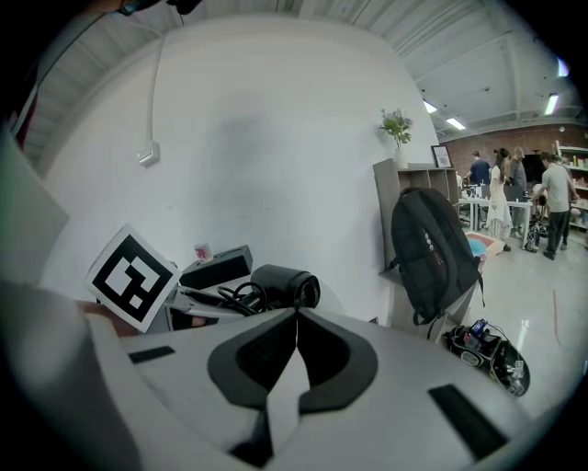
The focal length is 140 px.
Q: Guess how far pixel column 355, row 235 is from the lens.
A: 65.8 centimeters.
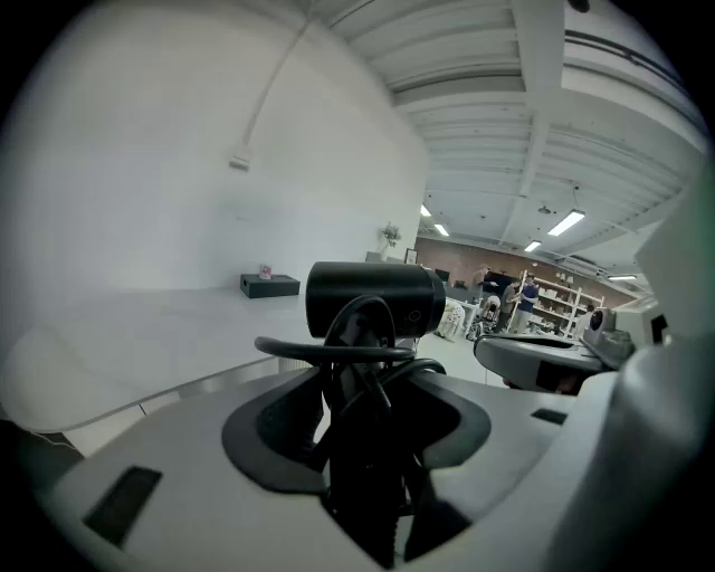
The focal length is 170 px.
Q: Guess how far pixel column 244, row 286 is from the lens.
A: 66.2 centimeters.
